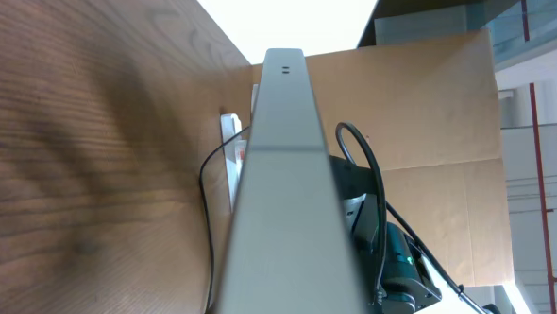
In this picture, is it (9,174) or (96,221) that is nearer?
(9,174)

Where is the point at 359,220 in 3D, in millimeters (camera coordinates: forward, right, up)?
(238, 63, -50)

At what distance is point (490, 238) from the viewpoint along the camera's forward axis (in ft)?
3.172

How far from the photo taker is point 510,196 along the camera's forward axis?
281.4 cm

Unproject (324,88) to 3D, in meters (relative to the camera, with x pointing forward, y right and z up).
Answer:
(1.029, 0.155, 0.230)

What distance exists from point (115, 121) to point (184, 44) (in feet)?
0.793

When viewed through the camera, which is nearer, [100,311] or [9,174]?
[9,174]

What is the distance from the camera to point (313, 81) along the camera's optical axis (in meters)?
1.034

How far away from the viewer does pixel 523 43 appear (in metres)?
2.812

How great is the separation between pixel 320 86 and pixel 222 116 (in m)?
0.494

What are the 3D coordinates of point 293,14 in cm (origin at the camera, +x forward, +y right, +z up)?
(71.3, 3.5, 33.3)

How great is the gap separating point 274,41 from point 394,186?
59.8 cm

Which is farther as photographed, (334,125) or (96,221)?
(334,125)

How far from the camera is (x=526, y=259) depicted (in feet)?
9.214

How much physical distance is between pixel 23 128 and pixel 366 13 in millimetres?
748

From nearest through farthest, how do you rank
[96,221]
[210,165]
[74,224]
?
1. [74,224]
2. [96,221]
3. [210,165]

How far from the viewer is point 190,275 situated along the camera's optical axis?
42.6 centimetres

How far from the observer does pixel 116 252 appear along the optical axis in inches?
11.06

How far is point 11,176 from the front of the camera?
0.192 m

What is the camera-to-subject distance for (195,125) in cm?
50.2

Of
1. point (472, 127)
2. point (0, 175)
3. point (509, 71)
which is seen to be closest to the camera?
point (0, 175)

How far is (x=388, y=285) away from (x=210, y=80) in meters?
0.486

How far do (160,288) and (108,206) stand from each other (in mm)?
128
